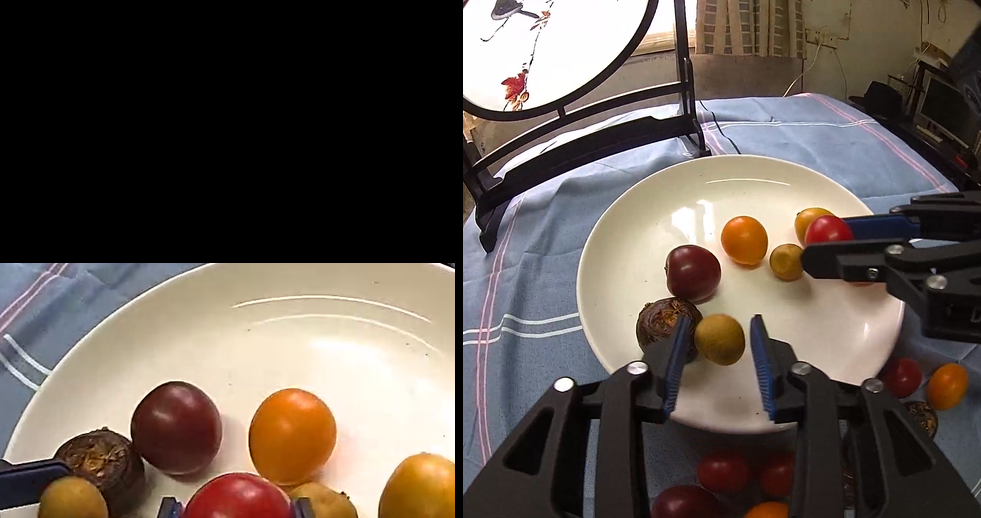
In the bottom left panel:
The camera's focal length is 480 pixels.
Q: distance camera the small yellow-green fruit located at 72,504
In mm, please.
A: 153 mm
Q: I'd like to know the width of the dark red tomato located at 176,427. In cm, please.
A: 3.9 cm
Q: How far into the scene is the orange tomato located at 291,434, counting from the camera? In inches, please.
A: 7.1 in
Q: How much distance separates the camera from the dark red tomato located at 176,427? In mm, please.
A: 191 mm
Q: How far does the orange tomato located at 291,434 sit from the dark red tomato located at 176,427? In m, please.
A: 0.047 m
